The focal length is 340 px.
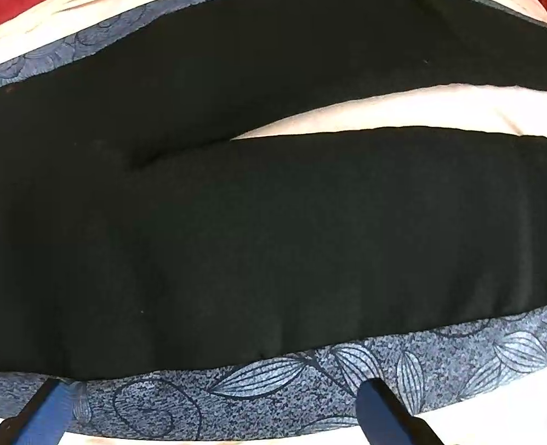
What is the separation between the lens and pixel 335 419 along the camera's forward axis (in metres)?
0.149

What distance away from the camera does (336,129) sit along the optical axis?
0.193 meters

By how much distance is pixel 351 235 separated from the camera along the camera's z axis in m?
0.160

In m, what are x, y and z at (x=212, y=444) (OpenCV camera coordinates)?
(-0.030, 0.121, 0.156)

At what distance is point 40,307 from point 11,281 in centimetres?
3.0

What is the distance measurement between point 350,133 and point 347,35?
0.309 ft

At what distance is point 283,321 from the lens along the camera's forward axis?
0.152 metres

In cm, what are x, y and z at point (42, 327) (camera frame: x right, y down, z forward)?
(-12.7, 5.5, 15.0)

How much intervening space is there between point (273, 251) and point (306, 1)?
0.208m

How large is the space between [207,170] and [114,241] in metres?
0.060

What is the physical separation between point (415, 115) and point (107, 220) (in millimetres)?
192

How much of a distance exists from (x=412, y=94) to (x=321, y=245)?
128mm

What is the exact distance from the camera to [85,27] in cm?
27.1

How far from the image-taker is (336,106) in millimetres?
198

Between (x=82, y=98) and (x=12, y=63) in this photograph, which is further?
(x=12, y=63)

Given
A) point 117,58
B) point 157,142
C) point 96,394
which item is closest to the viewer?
point 96,394

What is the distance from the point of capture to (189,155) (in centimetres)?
17.4

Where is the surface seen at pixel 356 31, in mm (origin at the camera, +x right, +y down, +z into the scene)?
(64, -139, 213)

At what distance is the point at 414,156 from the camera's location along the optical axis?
0.172 metres

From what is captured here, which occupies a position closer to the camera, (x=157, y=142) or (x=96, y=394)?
(x=96, y=394)

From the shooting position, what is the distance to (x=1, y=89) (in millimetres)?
230

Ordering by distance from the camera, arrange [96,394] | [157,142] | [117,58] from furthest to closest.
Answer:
[117,58] > [157,142] > [96,394]

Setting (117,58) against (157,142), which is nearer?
(157,142)
